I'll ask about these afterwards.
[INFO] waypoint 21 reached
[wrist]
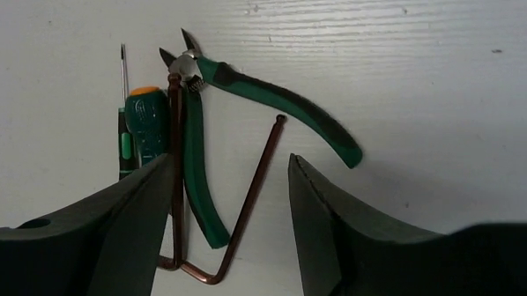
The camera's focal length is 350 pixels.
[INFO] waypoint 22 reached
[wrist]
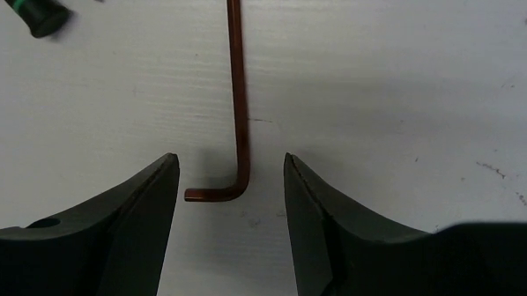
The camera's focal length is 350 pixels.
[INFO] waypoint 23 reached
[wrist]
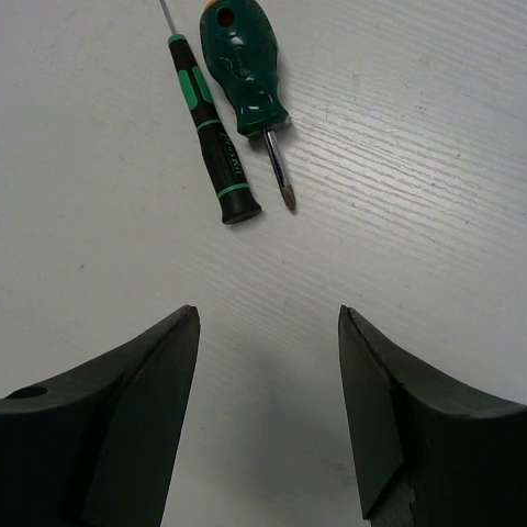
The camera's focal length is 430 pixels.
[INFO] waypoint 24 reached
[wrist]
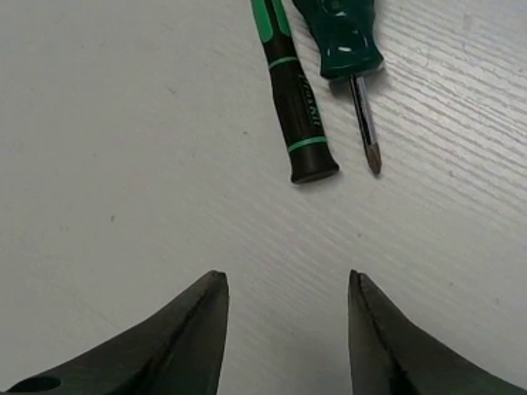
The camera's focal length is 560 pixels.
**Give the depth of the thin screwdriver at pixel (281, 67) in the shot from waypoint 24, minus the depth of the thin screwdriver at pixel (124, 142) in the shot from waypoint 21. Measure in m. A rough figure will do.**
-0.05m

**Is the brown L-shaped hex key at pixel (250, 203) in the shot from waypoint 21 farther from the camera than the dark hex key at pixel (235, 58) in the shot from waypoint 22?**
yep

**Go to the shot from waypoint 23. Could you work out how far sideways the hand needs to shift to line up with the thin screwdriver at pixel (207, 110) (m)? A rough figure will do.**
left by 0.03m

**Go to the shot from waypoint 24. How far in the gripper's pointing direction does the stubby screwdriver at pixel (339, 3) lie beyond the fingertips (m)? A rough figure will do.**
0.11m

